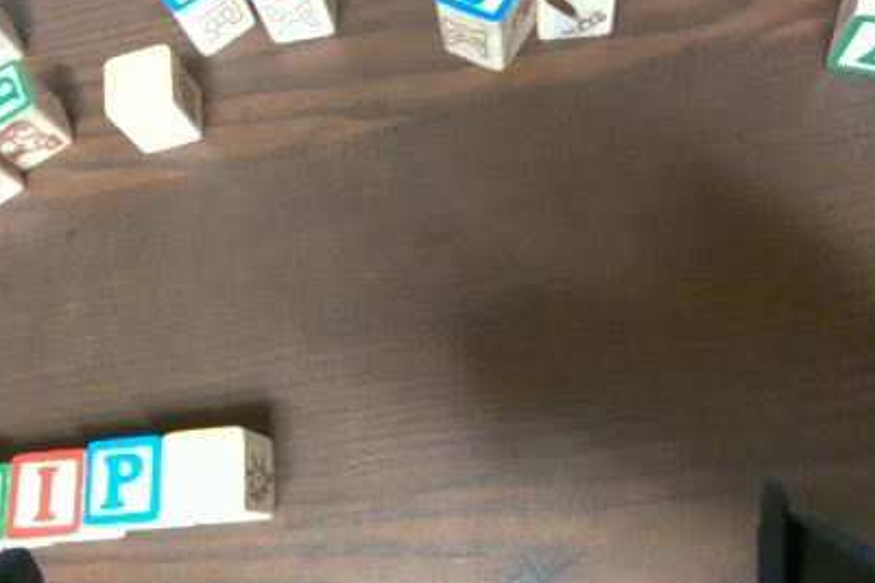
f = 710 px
Question: Measure the width of the J-marked block located at (151,90) from the image.
A. 6.3 inches B. 4.0 inches C. 1.6 inches D. 2.5 inches
Answer: C.

